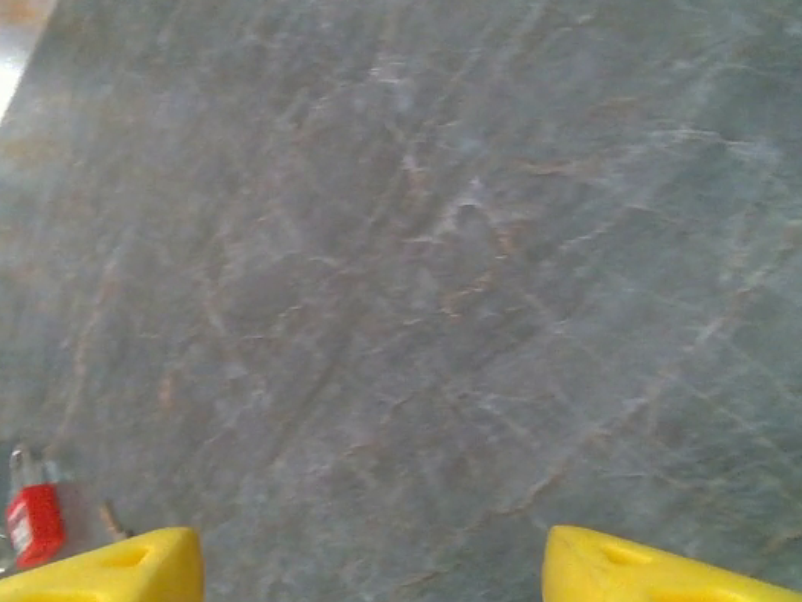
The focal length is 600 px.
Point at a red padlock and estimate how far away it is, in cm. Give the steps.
Location: (34, 517)
Endpoints: (8, 509), (57, 498)
Size in the image = sqrt((57 - 8)**2 + (509 - 498)**2) = 50 px
Physical size ~ 3.6 cm
Depth = focal length * physical size / size in the image = 600 * 3.6 / 50 = 43.2 cm
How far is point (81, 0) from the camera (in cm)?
43.1
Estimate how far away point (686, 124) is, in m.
0.166
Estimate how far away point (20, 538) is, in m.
0.414
